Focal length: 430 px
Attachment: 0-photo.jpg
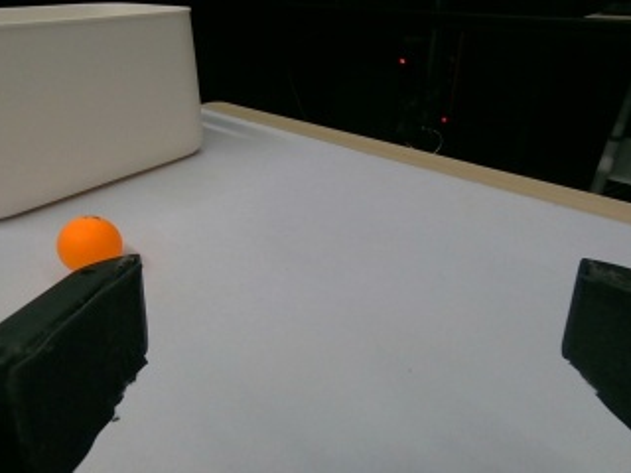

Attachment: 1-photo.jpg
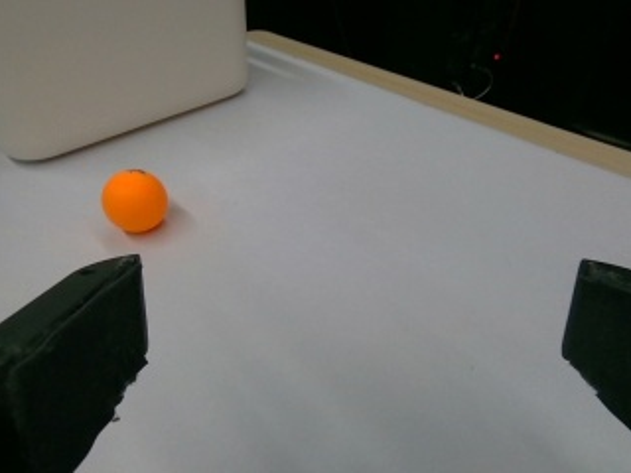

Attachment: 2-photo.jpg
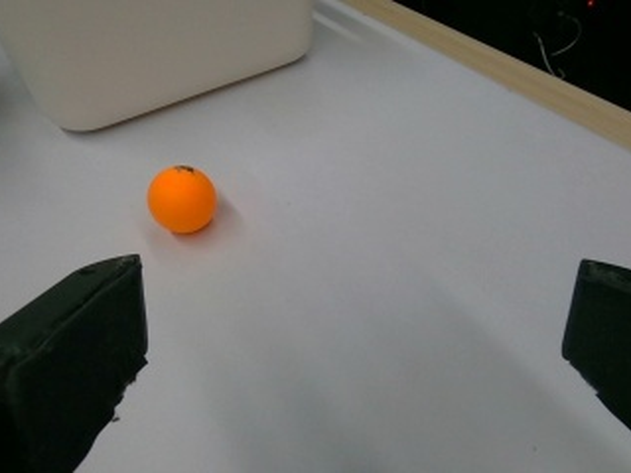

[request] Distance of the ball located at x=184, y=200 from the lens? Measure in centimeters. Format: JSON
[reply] {"result_cm": 24.1}
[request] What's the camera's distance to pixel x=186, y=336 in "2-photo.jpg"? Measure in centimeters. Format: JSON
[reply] {"result_cm": 22.1}
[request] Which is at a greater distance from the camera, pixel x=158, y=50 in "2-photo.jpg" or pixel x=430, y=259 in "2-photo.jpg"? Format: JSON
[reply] {"result": "pixel x=158, y=50 in \"2-photo.jpg\""}
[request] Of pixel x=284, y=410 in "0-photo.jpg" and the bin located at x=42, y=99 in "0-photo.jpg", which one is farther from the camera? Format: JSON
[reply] {"result": "bin located at x=42, y=99 in \"0-photo.jpg\""}
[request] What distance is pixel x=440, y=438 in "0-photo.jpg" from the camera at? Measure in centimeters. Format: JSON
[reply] {"result_cm": 18.9}
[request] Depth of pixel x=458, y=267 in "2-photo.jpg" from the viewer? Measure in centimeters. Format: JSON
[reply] {"result_cm": 25.3}
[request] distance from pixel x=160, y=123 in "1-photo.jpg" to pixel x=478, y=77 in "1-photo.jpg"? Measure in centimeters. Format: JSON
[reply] {"result_cm": 154.3}
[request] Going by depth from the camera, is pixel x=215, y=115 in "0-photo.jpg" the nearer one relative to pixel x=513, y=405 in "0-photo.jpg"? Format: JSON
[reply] {"result": false}
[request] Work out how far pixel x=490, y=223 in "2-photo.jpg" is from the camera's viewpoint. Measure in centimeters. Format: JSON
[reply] {"result_cm": 27.7}
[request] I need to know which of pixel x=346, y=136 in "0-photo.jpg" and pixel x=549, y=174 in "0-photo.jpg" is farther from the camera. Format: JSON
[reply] {"result": "pixel x=549, y=174 in \"0-photo.jpg\""}
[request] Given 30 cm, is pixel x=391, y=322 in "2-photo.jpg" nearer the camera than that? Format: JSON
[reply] {"result": true}
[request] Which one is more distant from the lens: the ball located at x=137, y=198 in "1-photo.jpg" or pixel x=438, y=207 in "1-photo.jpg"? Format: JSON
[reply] {"result": "pixel x=438, y=207 in \"1-photo.jpg\""}
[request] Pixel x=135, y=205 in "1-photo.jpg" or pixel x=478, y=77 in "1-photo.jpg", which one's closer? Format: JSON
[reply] {"result": "pixel x=135, y=205 in \"1-photo.jpg\""}
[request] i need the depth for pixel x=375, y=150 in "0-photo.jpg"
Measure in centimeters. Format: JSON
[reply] {"result_cm": 54.3}
